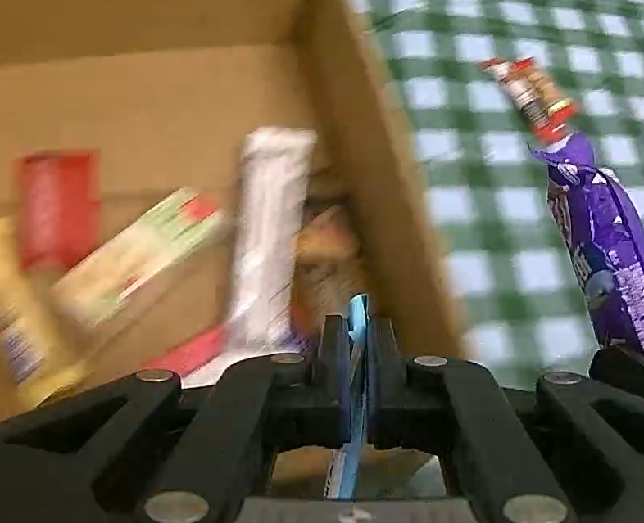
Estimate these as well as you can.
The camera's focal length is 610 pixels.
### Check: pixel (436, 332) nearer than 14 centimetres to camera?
No

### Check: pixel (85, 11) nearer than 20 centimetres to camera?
No

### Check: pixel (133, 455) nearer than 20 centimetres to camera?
Yes

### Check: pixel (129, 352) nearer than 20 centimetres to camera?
No

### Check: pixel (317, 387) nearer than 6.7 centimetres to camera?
No

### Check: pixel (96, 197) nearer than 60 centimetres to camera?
Yes

